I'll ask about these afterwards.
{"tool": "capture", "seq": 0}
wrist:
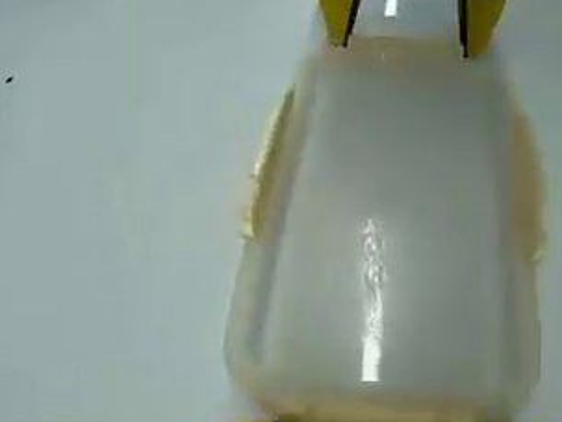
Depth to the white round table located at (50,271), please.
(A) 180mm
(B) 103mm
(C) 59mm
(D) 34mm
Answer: A
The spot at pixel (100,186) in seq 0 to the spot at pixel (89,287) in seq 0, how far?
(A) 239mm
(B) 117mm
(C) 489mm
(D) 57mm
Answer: D
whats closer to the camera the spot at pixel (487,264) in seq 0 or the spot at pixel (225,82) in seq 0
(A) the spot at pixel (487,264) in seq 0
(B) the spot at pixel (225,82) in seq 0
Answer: A
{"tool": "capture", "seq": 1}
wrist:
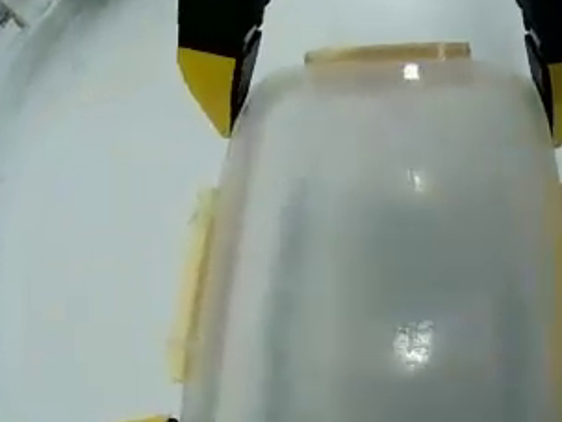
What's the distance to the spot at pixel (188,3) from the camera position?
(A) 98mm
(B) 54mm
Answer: A
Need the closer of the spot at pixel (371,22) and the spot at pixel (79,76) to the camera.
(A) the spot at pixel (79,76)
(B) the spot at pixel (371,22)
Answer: B
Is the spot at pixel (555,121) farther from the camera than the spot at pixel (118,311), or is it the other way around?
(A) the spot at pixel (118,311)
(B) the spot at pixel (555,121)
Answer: A
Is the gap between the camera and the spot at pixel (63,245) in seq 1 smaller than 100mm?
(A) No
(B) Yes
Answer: A
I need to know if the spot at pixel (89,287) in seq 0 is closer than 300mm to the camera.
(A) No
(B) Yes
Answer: B
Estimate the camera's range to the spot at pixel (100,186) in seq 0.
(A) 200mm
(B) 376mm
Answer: A
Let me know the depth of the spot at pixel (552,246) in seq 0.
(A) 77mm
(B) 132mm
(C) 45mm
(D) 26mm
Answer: B
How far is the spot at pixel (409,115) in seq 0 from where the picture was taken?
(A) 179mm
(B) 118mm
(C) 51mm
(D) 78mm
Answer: A
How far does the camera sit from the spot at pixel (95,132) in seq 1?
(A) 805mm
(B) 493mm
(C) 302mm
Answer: C
